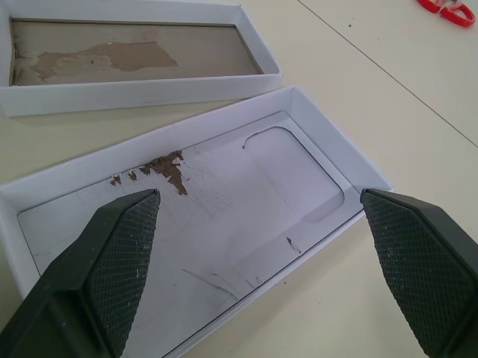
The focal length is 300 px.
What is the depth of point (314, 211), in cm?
18.0
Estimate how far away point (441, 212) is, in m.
0.072
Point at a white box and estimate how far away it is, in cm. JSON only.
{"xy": [274, 179], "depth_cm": 18.6}
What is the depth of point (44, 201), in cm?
13.5
